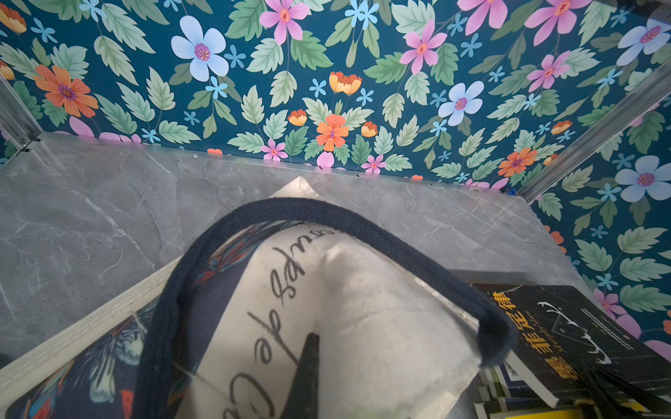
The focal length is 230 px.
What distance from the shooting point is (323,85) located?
17.40 inches

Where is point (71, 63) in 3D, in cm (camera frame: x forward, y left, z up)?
(39.3, 42.5, 23.6)

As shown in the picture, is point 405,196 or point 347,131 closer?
point 347,131

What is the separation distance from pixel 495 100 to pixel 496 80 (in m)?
0.040

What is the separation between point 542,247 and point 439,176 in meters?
0.274

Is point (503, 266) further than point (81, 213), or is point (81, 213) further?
point (503, 266)

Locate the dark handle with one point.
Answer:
(291, 211)

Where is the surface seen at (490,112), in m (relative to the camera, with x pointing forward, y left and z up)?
(0.497, -0.353, 0.197)

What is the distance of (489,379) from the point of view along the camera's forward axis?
336 millimetres

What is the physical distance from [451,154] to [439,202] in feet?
0.368

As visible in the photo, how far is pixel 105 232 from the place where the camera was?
14.28 inches

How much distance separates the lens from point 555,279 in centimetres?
49.6

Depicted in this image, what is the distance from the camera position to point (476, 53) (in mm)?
416

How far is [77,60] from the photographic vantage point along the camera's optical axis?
0.392 metres

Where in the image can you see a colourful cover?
[72, 366]

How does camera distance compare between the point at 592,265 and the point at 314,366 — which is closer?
the point at 314,366

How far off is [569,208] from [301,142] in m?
0.693

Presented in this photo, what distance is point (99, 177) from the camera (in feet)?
1.380

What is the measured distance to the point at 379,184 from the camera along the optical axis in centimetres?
56.6
